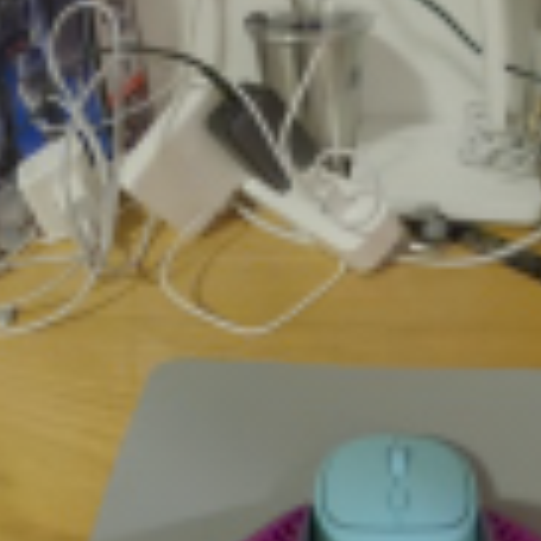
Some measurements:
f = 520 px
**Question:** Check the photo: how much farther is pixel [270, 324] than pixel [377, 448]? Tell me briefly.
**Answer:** Compared with pixel [377, 448], pixel [270, 324] is farther from the lens by 14.7 cm.

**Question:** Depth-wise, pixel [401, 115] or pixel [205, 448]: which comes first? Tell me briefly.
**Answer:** In the comparison between pixel [401, 115] and pixel [205, 448], the closer to the camera is pixel [205, 448].

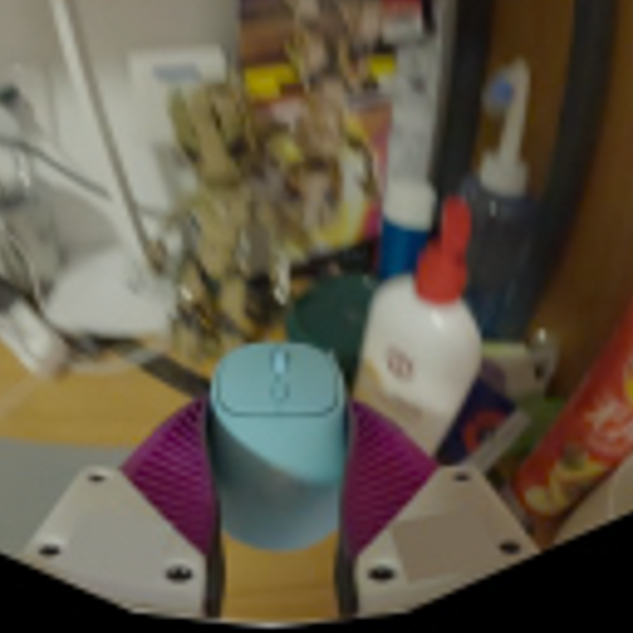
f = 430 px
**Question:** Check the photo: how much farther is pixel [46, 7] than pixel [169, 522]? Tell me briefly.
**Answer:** Compared with pixel [169, 522], pixel [46, 7] is farther from the lens by 18.9 cm.

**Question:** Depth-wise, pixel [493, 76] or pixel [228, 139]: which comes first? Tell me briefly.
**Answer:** In the comparison between pixel [493, 76] and pixel [228, 139], the closer to the camera is pixel [228, 139].

